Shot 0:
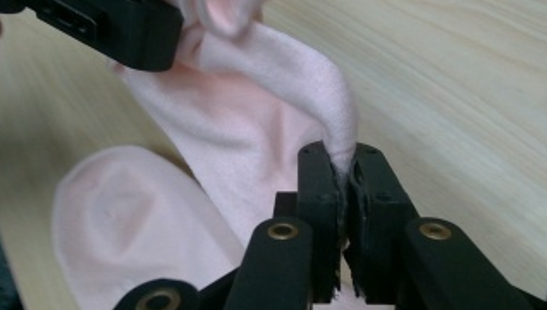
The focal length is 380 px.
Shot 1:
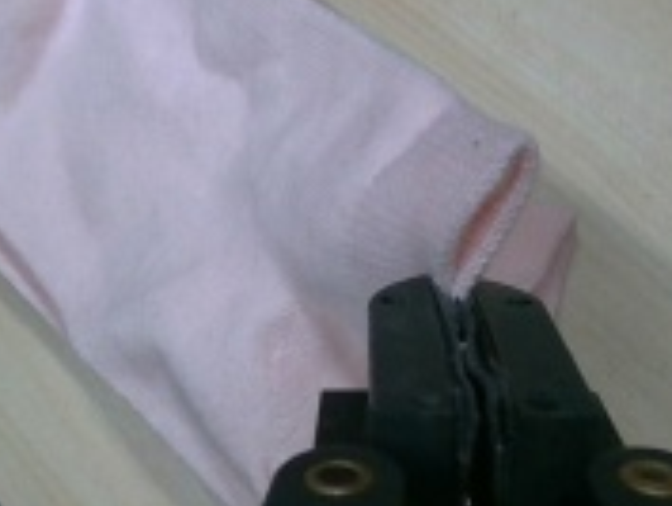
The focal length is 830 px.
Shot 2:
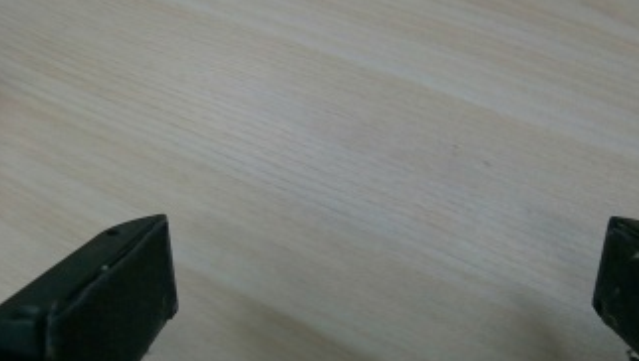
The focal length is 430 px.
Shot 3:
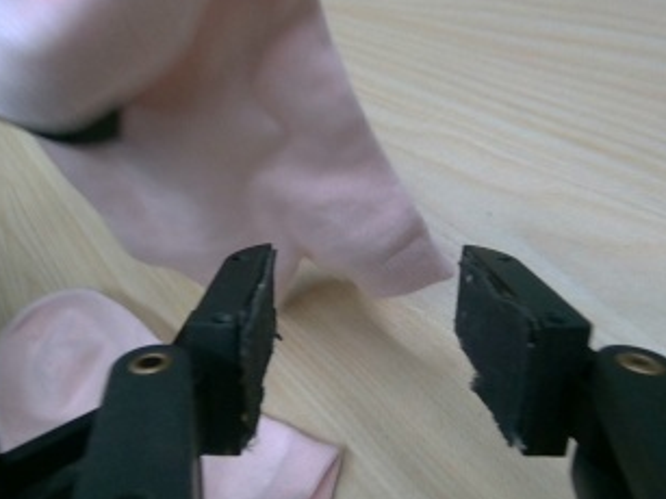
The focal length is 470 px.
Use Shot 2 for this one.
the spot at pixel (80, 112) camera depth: 15.1 centimetres
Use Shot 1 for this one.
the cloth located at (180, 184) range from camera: 17.3 centimetres
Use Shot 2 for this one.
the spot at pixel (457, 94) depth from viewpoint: 13.5 centimetres
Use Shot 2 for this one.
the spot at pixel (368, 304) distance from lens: 11.2 centimetres
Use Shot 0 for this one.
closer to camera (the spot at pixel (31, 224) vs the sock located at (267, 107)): the sock located at (267, 107)
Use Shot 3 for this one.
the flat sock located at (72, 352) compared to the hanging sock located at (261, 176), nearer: the hanging sock
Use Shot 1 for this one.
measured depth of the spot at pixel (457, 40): 19.6 centimetres
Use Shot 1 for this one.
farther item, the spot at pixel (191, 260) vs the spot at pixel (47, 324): the spot at pixel (47, 324)
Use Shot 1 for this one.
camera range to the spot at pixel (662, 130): 17.5 centimetres
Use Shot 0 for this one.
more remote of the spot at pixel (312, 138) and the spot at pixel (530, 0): the spot at pixel (530, 0)
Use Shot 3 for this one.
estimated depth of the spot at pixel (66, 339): 21.7 centimetres
